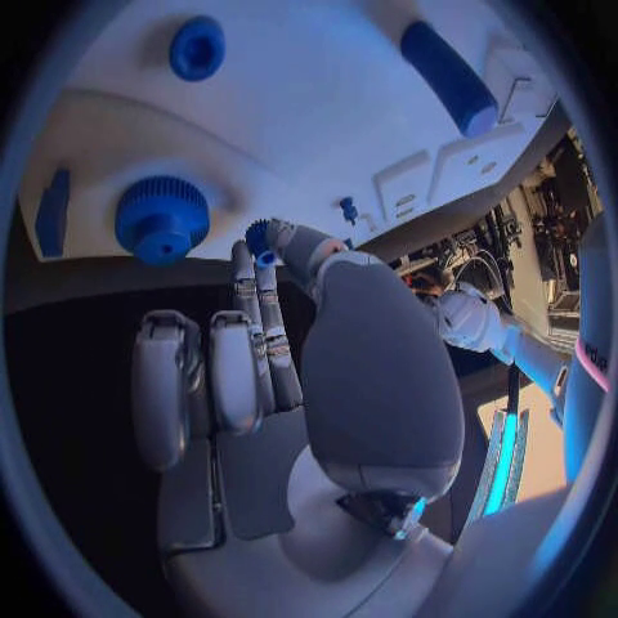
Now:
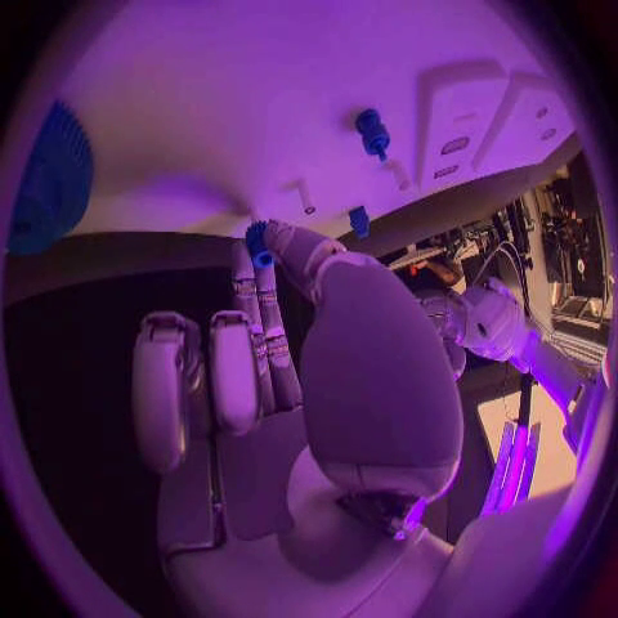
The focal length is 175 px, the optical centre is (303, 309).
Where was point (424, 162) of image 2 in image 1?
[386, 213]
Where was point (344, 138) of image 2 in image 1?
[333, 211]
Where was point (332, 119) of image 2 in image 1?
[327, 204]
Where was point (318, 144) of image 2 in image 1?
[319, 215]
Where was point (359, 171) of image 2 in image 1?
[344, 223]
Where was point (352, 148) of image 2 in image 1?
[338, 214]
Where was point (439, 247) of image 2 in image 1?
[431, 258]
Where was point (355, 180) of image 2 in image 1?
[342, 227]
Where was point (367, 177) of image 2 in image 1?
[350, 224]
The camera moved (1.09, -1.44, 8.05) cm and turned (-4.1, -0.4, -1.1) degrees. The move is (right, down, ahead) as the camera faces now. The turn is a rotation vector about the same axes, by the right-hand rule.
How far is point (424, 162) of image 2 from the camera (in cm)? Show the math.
Same point in image 1: (386, 213)
Lens distortion: too large to triangulate
Depth: about 9.5 cm
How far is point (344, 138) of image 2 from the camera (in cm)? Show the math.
Same point in image 1: (333, 211)
Lens distortion: too large to triangulate
Depth: about 7.8 cm
